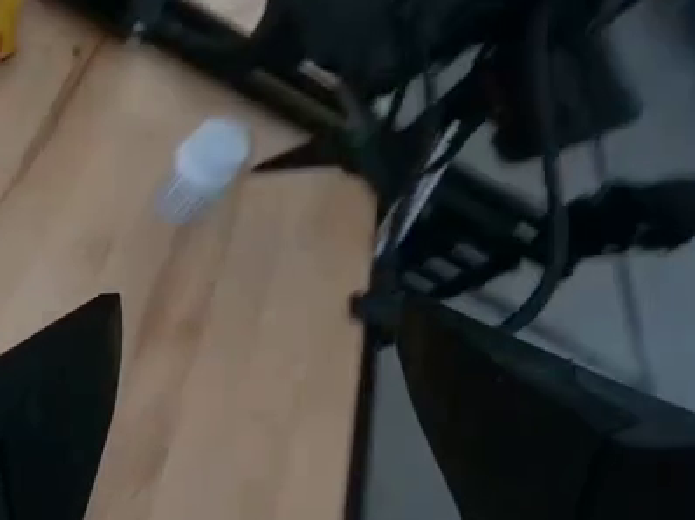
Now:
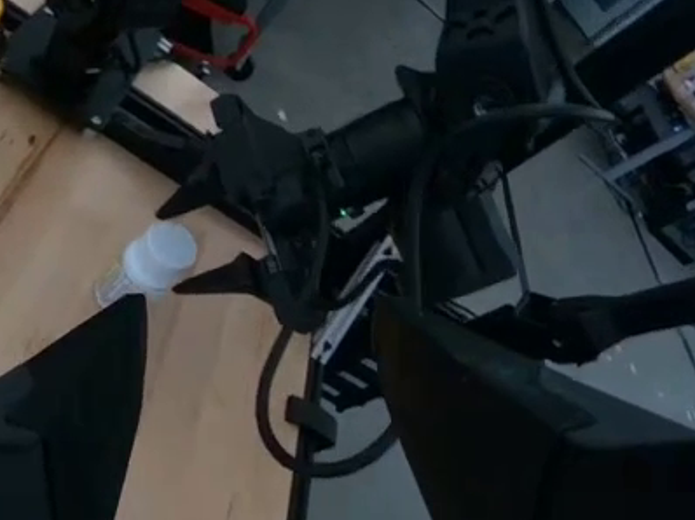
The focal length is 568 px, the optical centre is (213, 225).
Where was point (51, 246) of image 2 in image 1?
[104, 155]
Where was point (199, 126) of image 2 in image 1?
[247, 26]
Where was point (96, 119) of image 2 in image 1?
[139, 25]
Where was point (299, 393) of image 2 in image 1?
[363, 290]
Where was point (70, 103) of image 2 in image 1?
[111, 13]
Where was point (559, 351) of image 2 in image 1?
[647, 235]
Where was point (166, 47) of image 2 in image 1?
out of view
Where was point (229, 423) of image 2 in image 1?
[292, 320]
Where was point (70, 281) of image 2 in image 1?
[126, 188]
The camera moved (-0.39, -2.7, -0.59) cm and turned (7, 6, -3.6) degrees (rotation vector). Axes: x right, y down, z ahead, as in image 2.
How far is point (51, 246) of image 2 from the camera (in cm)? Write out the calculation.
Same point in image 1: (104, 155)
Lens distortion: small
Without the rotation = (104, 155) rotated by (-7, -6, 3.6) degrees = (45, 215)
Shift in y = 215 - 246 = -31 px
Pixels from centre = 215 - 225 = -10 px
Depth = (focal length × move down - pixels from centre × move ahead) / shift = (568 × (-2.7) - (-10) × (-0.59)) / (-31) = (-1533.6 - 5.9) / (-31) = -1539.5 / (-31) = 49.7 cm
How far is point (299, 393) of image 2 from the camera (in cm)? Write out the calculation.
Same point in image 1: (363, 290)
Lens distortion: small
Without the rotation = (363, 290) rotated by (-7, -6, 3.6) degrees = (297, 367)
Shift in y = 367 - 393 = -26 px
Pixels from centre = 367 - 225 = 142 px
Depth = (focal length × move down - pixels from centre × move ahead) / shift = (568 × (-2.7) - 142 × (-0.59)) / (-26) = (-1533.6 - (-83.78)) / (-26) = -1449.82 / (-26) = 55.8 cm
